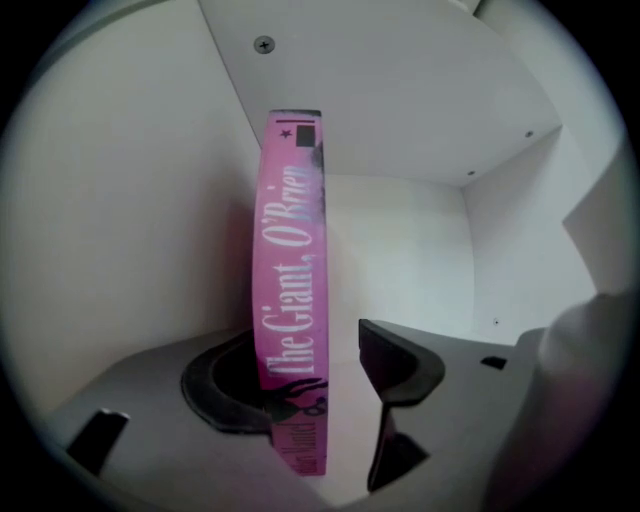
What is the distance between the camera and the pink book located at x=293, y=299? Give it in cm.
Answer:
Roughly 5.3 cm.
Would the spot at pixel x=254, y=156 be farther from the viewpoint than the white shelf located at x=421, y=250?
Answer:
No
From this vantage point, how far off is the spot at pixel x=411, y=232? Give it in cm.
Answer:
22.2 cm or so.
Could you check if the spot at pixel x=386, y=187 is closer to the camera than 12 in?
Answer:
Yes
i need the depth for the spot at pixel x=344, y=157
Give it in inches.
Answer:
Somewhere near 7.5 in.
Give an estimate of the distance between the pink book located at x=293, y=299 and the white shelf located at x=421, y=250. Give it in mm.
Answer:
My estimate is 243 mm.
